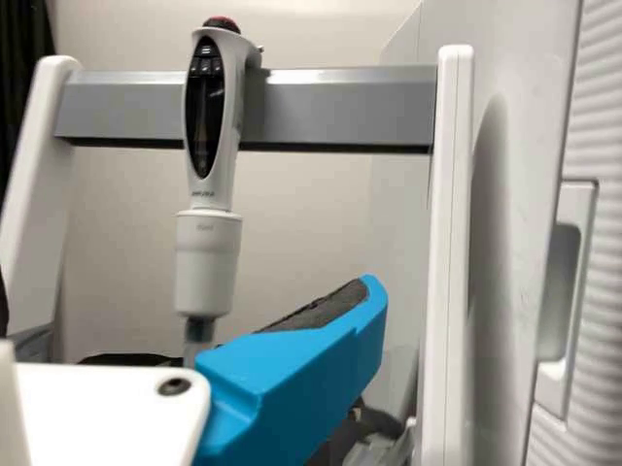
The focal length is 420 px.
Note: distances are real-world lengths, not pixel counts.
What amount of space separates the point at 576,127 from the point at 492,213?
0.07m

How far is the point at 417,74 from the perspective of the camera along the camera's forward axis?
24.7 centimetres

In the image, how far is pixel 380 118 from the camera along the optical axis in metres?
0.25

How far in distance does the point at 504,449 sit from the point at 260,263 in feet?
2.63

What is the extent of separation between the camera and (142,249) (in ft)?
3.41

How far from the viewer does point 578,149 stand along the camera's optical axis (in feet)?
0.62

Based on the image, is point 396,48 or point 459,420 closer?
point 459,420

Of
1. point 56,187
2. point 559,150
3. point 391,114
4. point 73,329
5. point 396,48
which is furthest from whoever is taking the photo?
point 73,329

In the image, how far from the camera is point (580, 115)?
0.19 metres

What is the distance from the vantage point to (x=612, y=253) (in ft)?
0.57

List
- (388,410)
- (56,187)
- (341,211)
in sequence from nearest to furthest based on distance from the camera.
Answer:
(56,187), (388,410), (341,211)

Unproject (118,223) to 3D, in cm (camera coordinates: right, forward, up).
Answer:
(-47.0, 104.4, 2.5)

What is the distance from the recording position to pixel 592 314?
0.598ft

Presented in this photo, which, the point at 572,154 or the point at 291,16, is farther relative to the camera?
the point at 291,16

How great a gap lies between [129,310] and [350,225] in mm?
593

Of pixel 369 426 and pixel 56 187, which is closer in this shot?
pixel 56 187

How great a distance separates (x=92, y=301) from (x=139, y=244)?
0.20m

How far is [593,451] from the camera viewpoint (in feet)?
0.60

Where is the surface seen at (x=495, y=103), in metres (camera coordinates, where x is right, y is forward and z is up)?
(0.112, 0.259, 0.079)

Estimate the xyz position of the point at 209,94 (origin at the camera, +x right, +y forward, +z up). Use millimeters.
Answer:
(-57, 240, 79)

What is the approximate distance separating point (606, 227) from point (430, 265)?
0.257 feet

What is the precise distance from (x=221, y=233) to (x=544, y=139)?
0.17 meters

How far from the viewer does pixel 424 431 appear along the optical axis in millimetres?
213
